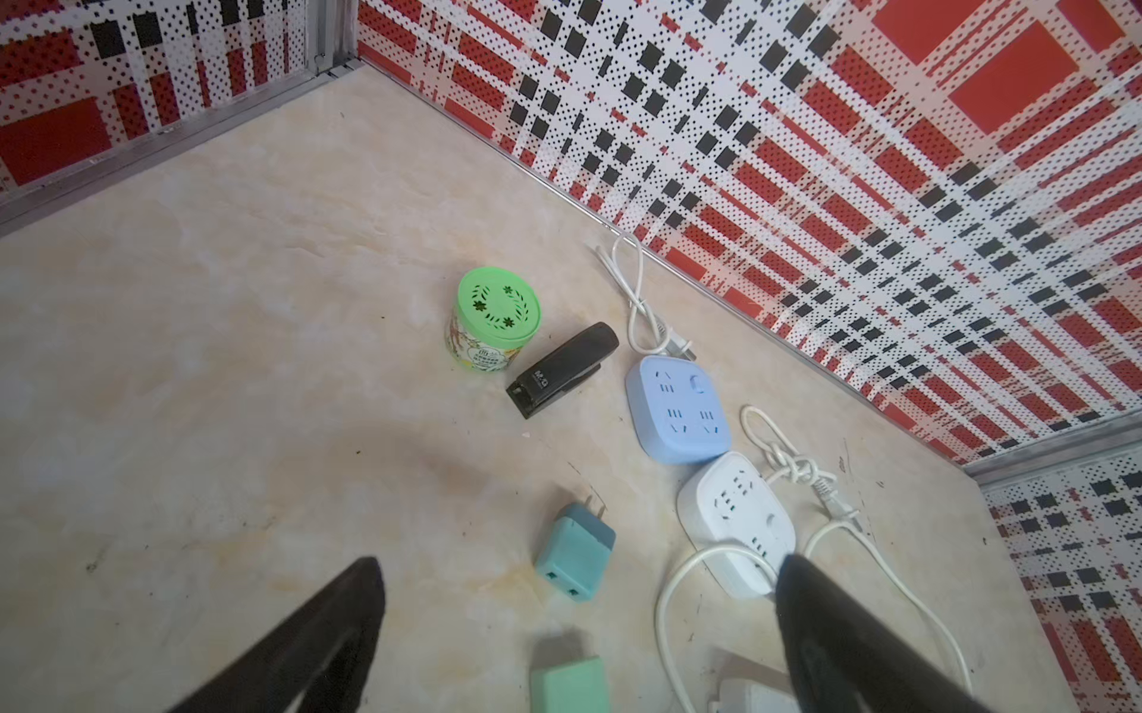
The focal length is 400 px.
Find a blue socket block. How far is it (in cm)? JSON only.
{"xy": [577, 553], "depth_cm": 26.9}
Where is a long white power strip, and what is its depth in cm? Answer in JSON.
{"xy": [708, 523], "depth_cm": 33.3}
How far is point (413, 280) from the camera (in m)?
0.348
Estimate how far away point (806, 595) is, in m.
0.082
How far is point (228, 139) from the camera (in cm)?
33.0
